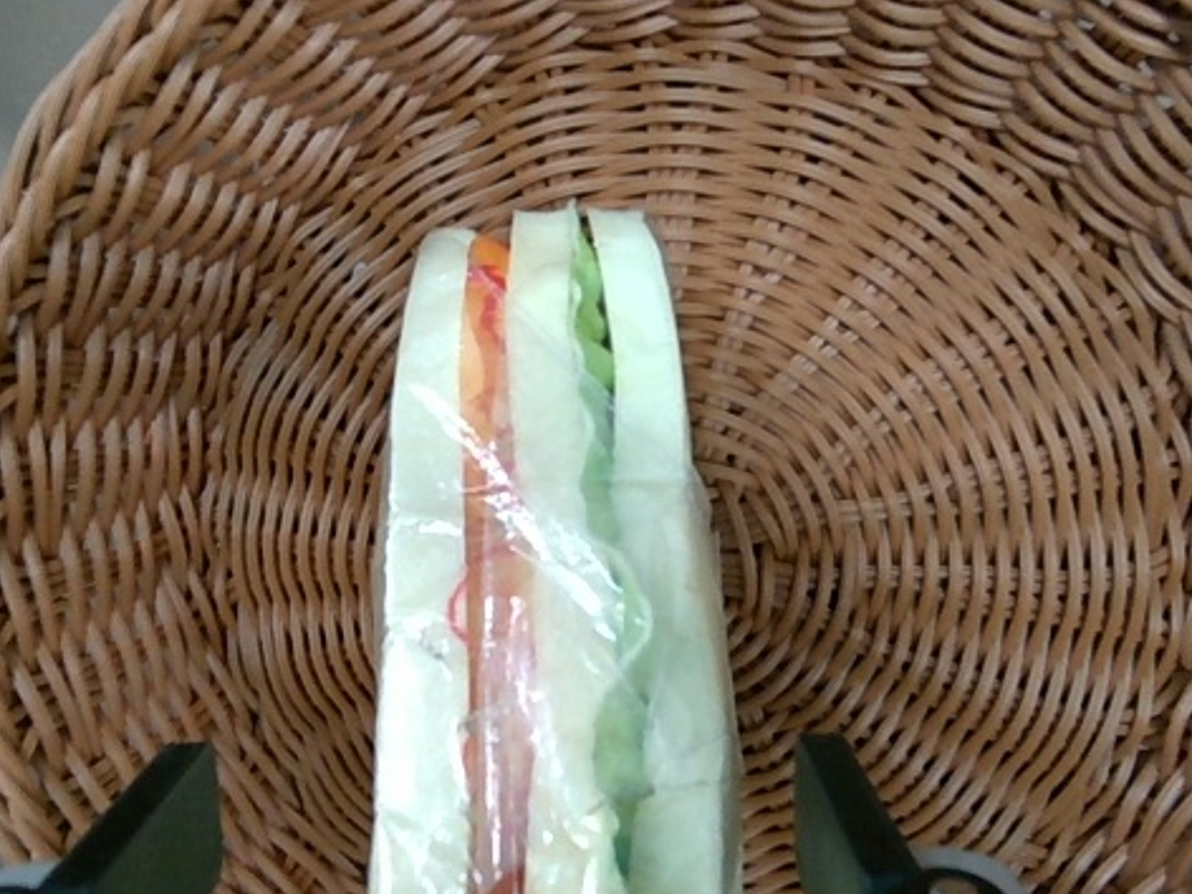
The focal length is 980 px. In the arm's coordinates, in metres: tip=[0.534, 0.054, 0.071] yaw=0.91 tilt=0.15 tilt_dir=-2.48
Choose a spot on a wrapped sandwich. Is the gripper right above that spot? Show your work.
Wrapped sandwich: pixel (551, 632)
Where the gripper would land: (500, 707)
Offset right in the picture ≈ 0.012 m
Offset up in the picture ≈ 0.019 m
Picture right, in the arm's axes = (cos(yaw), sin(yaw)) = (cos(0.91), sin(0.91)) = (0.614, 0.790)
Picture up, in the arm's axes = (-sin(yaw), cos(yaw)) = (-0.790, 0.614)
Move = offset right * picture right + offset up * picture up = 0.012 * (0.614, 0.790) + 0.019 * (-0.790, 0.614) = (-0.008, 0.021) m
New position = tip + move = (0.534, 0.054) + (-0.008, 0.021) = (0.526, 0.075) m
Length of the move = sqrt((-0.008)^2 + 0.021^2) = 0.022 m
Lined up (within 0.02 m)? 0.022 >= 0.02, so no
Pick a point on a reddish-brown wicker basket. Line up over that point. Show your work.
Reddish-brown wicker basket: pixel (971, 279)
Where the gripper would land: (500, 707)
Offset right in the picture ≈ 0.088 m
Offset up in the picture ≈ 0.068 m
Picture right, in the arm's axes = (cos(yaw), sin(yaw)) = (cos(0.91), sin(0.91)) = (0.614, 0.790)
Picture up, in the arm's axes = (-sin(yaw), cos(yaw)) = (-0.790, 0.614)
Move = offset right * picture right + offset up * picture up = 0.088 * (0.614, 0.790) + 0.068 * (-0.790, 0.614) = (0.000, 0.111) m
New position = tip + move = (0.534, 0.054) + (0.000, 0.111) = (0.534, 0.165) m
Length of the move = sqrt(0.000^2 + 0.111^2) = 0.111 m
Lined up to begin with (within 0.02 m)? 0.111 >= 0.02, so no
